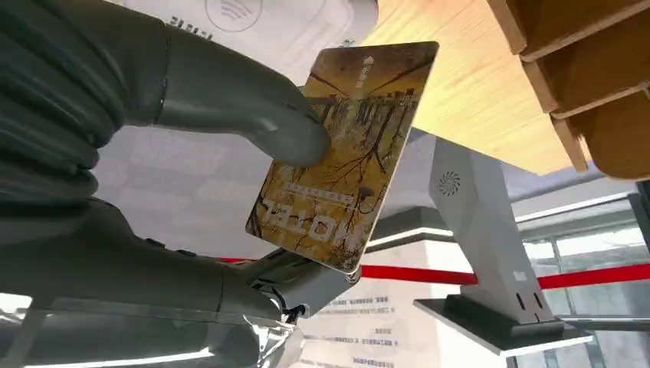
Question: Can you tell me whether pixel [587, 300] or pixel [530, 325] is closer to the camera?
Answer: Pixel [530, 325]

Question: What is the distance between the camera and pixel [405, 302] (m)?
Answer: Roughly 2.93 m

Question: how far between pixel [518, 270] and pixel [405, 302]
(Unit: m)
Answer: Roughly 2.05 m

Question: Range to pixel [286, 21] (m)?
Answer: Roughly 0.18 m

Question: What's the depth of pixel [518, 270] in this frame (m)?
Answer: Roughly 1.03 m

